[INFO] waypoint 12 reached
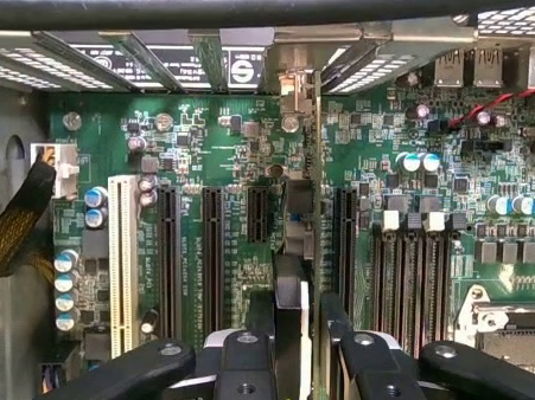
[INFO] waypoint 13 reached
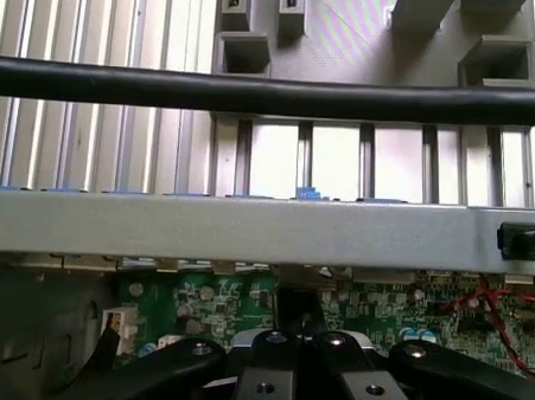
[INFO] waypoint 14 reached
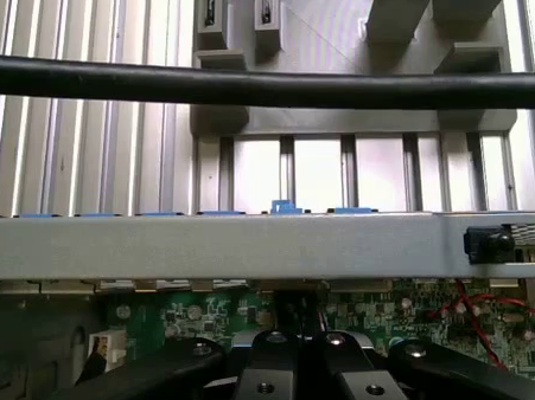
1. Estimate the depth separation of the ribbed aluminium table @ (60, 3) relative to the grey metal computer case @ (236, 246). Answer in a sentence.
Behind the grey metal computer case @ (236, 246), at a greater camera distance, sits the ribbed aluminium table @ (60, 3), by 204mm.
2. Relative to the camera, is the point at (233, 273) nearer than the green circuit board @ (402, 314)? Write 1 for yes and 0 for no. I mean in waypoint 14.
1
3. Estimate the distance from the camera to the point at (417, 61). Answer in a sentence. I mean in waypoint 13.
Judging by eye, the point at (417, 61) is 298mm from the camera.
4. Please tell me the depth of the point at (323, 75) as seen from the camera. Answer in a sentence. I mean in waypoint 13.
From where the picture was taken, the point at (323, 75) is about 299mm away.
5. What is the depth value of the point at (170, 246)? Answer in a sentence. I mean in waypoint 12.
The z-distance from the camera to the point at (170, 246) is 214mm.
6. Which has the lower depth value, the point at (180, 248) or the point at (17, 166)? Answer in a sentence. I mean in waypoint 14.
In the depth comparison of the point at (180, 248) and the point at (17, 166), the closer one is the point at (180, 248).
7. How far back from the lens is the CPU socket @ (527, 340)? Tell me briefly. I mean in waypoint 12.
The CPU socket @ (527, 340) lies at roughly 233mm from the camera.
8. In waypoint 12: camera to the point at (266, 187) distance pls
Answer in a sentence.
The distance from the camera to the point at (266, 187) is 218mm.
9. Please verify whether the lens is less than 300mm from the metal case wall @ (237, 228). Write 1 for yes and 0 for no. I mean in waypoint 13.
1
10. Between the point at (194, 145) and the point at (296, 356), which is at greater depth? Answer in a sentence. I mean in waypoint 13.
Of the point at (194, 145) and the point at (296, 356), the one farther from the camera is the point at (194, 145).
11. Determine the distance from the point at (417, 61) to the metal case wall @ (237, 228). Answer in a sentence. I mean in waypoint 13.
Measured in 3D, the distance from the point at (417, 61) to the metal case wall @ (237, 228) is 227mm.
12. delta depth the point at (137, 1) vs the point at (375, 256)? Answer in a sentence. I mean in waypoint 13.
How much farther the point at (137, 1) is than the point at (375, 256) from the camera: 196mm.
